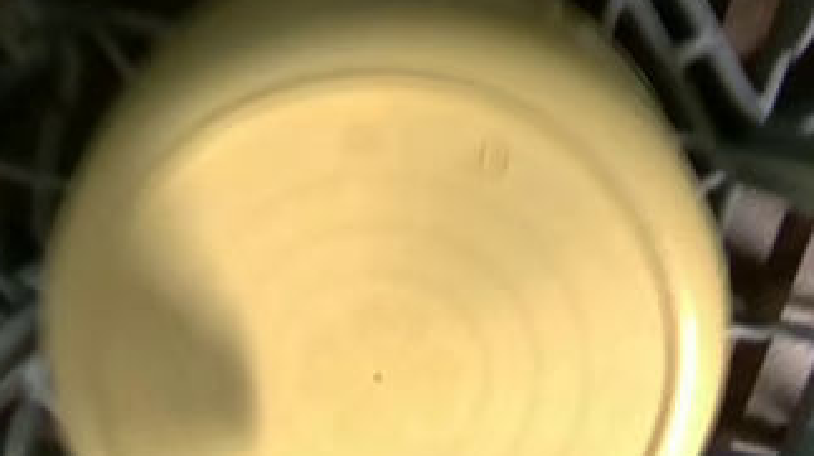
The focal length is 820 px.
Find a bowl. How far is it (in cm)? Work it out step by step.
Position in the image: (386, 311)
Opposite edges: (43, 301), (726, 289)
Span in pixels = √((726 − 43)² + (301 − 289)²) = 683 px
Real span ≈ 9.3 cm
Distance from the camera = focal length × real span ÷ span in pixels = 820 × 9.3 ÷ 683 = 11.2 cm
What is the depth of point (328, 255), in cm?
11.0
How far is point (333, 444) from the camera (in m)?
0.116
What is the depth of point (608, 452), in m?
0.112
